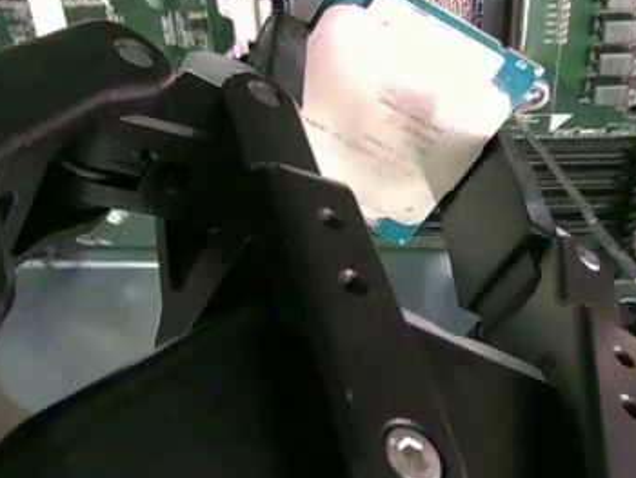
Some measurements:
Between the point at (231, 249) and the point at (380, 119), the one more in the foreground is the point at (231, 249).
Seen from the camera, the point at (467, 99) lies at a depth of 5.5 inches.
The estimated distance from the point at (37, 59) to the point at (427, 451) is 2.6 inches.
